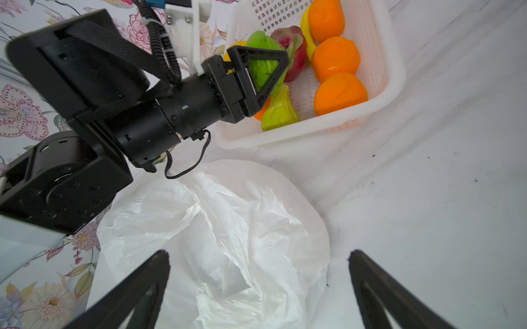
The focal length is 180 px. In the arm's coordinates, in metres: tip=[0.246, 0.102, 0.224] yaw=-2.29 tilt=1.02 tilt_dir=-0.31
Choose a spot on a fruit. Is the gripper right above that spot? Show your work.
Fruit: at (341, 93)
Spot straight below the gripper: (337, 250)
Offset right in the picture ≈ 0.052 m
Offset up in the picture ≈ 0.190 m
Picture right, in the arm's axes = (cos(yaw), sin(yaw)) = (cos(-2.29), sin(-2.29)) = (-0.659, -0.752)
Picture up, in the arm's axes = (-sin(yaw), cos(yaw)) = (0.752, -0.659)
Move = offset right * picture right + offset up * picture up = 0.052 * (-0.659, -0.752) + 0.190 * (0.752, -0.659) = (0.109, -0.164) m
Goal = tip + move = (0.246, 0.102) + (0.109, -0.164) = (0.355, -0.062) m
Distance to move = sqrt(0.109^2 + (-0.164)^2) = 0.197 m
Lined up (within 0.02 m)? 0.197 >= 0.02, so no
